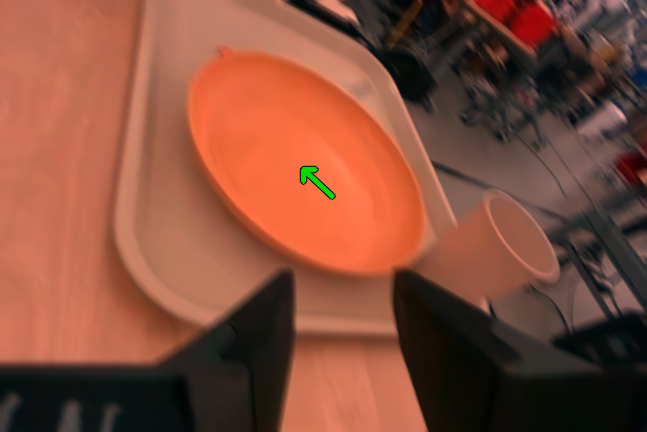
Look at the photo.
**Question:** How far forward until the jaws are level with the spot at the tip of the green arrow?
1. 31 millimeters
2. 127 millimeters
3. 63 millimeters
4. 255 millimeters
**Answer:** 4

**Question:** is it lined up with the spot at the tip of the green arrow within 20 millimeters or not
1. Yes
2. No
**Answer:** 2

